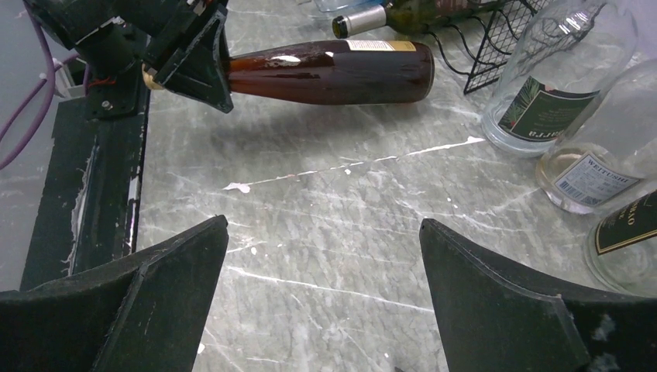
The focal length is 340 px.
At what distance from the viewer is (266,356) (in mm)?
321

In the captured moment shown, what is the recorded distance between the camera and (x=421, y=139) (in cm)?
42.5

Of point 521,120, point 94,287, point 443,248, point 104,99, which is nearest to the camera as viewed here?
point 94,287

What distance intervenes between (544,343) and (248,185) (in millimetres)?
377

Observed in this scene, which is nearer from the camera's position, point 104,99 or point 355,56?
point 355,56

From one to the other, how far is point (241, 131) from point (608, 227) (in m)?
0.418

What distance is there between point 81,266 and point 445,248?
0.412 metres

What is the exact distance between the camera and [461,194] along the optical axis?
38.8cm

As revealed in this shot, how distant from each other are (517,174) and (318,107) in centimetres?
26.3

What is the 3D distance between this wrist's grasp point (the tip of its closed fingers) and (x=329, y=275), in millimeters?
218

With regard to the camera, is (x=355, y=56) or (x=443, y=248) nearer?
(x=443, y=248)

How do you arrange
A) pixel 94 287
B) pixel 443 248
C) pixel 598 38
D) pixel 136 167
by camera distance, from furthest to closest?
pixel 136 167 > pixel 598 38 > pixel 443 248 > pixel 94 287

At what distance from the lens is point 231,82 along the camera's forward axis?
1.206 ft

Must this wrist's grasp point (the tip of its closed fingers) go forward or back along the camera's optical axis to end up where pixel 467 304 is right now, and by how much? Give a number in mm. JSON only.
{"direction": "back", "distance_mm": 53}

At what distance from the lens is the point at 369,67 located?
1.238 feet

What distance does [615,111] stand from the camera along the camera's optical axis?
0.961 ft

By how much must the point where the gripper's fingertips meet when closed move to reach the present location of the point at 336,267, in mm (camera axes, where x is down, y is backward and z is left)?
(70, -208, -8)

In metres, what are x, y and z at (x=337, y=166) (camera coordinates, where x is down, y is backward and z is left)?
(-0.022, -0.414, -0.003)

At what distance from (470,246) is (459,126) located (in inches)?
14.08

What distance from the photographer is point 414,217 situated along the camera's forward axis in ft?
1.240

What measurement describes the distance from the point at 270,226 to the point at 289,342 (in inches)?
4.85

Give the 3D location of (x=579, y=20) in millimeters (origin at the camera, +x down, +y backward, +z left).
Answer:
(-146, -296, -218)

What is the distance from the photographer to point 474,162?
40.7 cm

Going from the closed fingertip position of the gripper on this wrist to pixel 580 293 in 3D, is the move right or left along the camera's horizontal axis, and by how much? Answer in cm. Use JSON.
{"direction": "right", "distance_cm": 5.5}

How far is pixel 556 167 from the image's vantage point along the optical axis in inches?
14.15

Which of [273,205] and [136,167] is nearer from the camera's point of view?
[273,205]

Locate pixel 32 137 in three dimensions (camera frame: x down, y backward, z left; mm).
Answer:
(-64, -455, 413)
